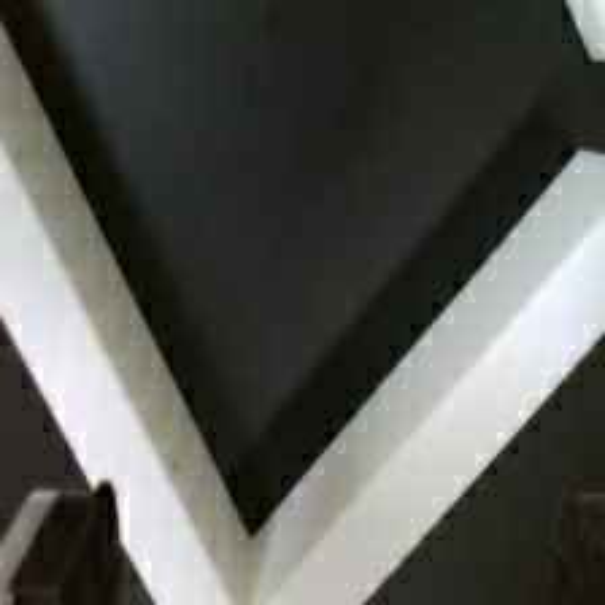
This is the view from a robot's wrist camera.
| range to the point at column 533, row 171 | 158mm |
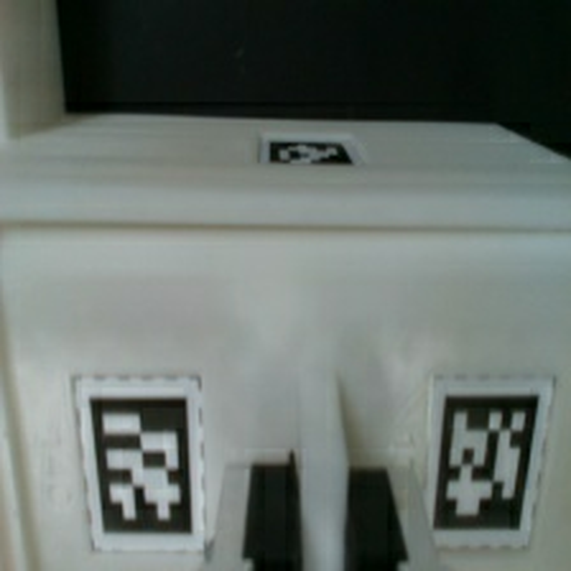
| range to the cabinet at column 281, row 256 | 76mm |
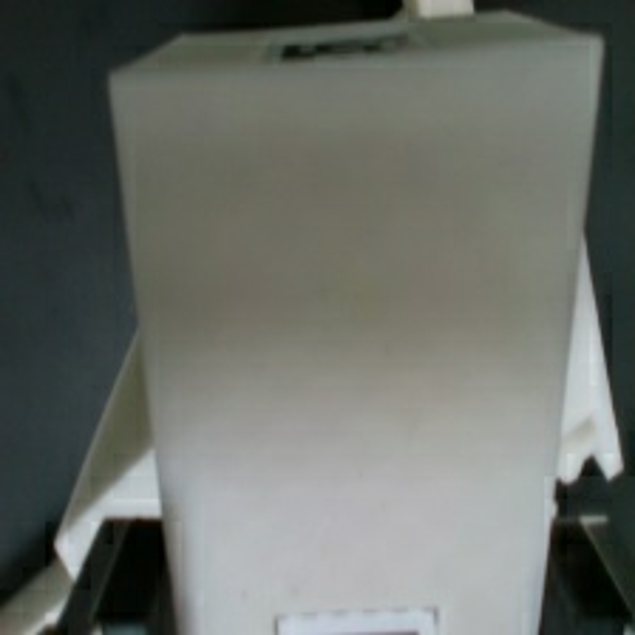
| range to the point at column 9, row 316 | 228mm |
